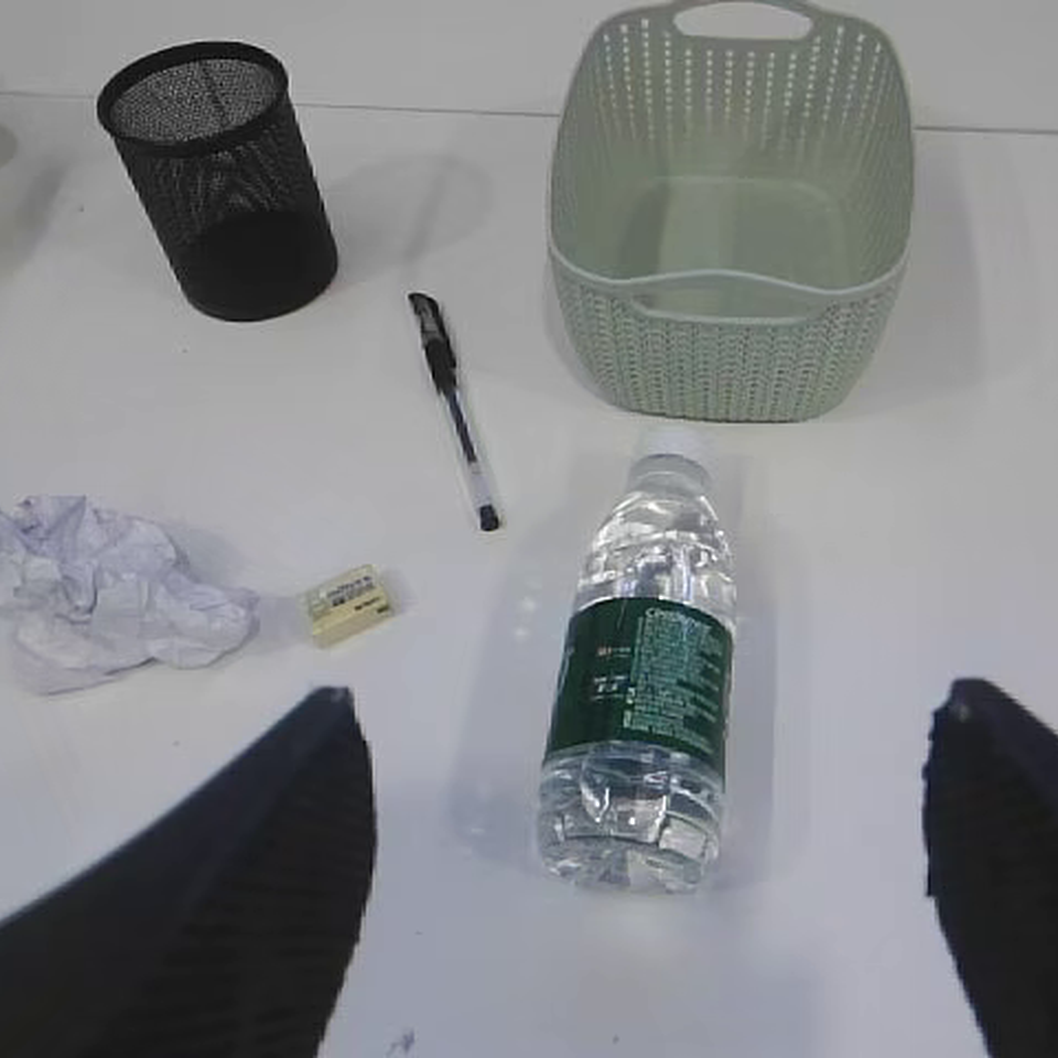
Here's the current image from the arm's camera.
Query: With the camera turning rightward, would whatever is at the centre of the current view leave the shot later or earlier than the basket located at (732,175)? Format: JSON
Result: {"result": "earlier"}
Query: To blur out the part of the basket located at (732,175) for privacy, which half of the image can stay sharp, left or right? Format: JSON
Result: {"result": "left"}
